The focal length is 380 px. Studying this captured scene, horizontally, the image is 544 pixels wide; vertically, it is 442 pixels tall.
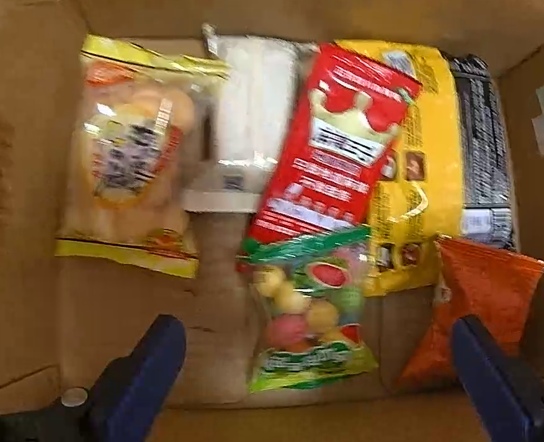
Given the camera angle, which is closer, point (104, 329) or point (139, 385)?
point (139, 385)

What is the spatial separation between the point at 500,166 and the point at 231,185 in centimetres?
16.8

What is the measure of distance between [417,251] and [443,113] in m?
0.085

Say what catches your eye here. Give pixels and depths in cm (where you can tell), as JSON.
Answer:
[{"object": "yellow bun pack", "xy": [126, 157], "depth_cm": 18.5}, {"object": "white pack", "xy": [250, 108], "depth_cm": 20.1}, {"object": "orange bag", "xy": [477, 310]}, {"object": "fruit-candy bag", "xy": [309, 310], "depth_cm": 18.8}, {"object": "open cardboard box", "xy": [2, 176], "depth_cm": 15.1}]

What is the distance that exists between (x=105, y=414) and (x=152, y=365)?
0.074 feet

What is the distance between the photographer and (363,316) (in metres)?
0.219

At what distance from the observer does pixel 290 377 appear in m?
0.201

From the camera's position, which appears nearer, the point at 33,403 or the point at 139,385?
the point at 139,385

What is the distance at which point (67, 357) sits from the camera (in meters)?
0.199

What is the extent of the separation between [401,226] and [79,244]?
18.3 cm

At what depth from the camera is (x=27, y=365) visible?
0.161 m

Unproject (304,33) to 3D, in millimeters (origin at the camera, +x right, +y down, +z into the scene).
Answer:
(19, -121, 225)

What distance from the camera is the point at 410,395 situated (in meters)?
0.213

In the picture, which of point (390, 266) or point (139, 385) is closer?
point (139, 385)

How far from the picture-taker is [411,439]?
0.507 feet

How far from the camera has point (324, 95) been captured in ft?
0.607

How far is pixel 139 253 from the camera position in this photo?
7.66 inches

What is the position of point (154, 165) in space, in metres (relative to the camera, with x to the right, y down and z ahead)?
(-0.061, -0.028, 0.189)
